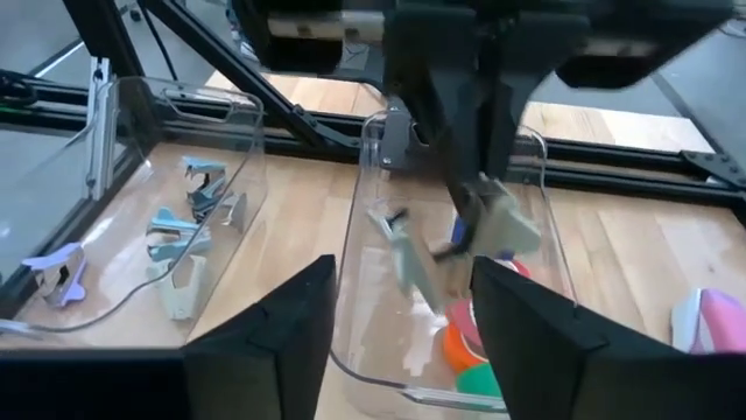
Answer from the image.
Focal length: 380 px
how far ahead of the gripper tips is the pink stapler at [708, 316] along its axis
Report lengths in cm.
15.6 cm
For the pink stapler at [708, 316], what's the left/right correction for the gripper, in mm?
right 260 mm
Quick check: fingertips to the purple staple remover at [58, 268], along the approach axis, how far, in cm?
18.2 cm
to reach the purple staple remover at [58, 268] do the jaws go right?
no
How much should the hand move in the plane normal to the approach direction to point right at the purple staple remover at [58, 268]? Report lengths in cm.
left 27.5 cm, down 10.3 cm
